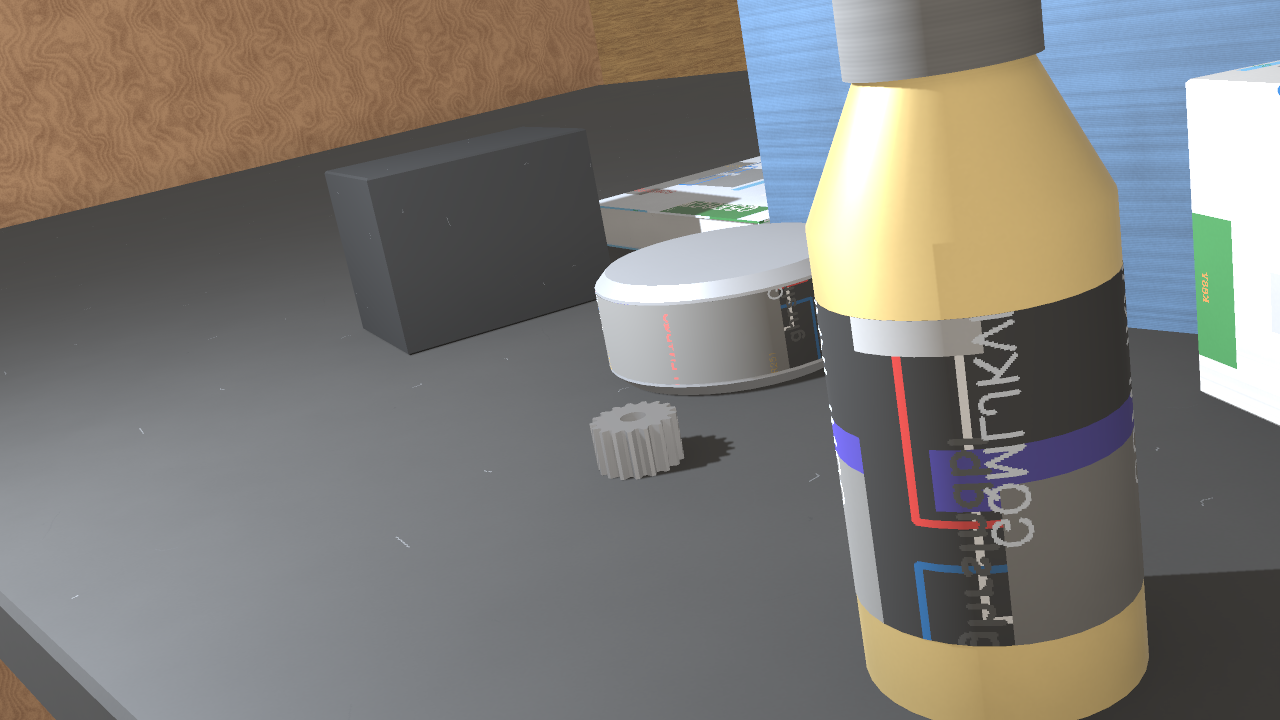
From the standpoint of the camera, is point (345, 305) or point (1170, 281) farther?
point (345, 305)

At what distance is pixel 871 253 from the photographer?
0.178m

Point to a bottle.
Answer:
(978, 369)

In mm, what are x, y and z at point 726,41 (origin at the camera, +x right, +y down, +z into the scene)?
(357, -1314, 5098)

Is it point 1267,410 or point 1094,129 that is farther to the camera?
point 1094,129

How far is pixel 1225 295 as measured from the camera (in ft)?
0.953

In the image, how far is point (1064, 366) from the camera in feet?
0.582

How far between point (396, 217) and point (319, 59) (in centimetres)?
113.6

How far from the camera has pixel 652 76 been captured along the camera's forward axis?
485.5 cm

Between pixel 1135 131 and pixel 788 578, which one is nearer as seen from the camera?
pixel 788 578

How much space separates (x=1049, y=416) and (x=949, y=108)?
0.047 m

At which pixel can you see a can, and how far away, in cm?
(712, 311), 36.3 cm

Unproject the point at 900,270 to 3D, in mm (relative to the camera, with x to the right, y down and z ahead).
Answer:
(37, -13, 176)

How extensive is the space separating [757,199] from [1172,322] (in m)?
0.236

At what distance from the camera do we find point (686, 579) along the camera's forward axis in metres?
0.262

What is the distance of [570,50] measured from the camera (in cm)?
176.7

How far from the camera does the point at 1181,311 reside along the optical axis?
1.157 feet

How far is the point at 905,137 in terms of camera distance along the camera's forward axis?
17.6 cm

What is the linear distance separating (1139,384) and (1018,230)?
172 millimetres
